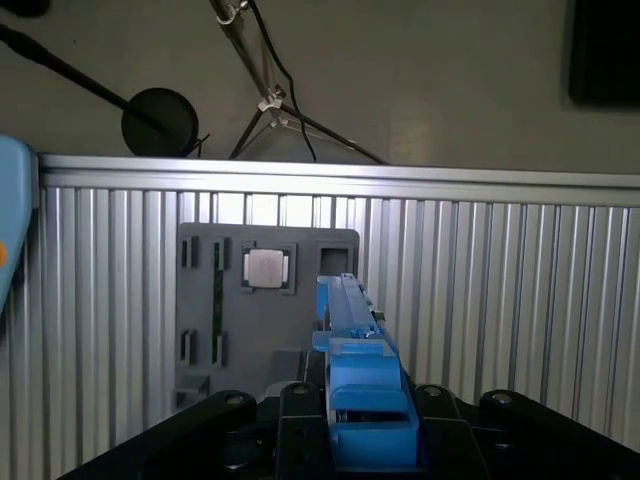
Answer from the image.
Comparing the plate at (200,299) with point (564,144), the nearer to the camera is the plate at (200,299).
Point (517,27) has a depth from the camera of 123.7 centimeters.
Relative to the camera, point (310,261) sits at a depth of 44.6 centimeters.
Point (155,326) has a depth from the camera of 46.1 centimeters.
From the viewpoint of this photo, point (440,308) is 45.8 centimeters away.
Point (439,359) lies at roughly 46.1 centimeters from the camera.
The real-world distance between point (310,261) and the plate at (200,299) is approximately 13.4 centimeters.
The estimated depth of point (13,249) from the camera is 41.6 centimeters.
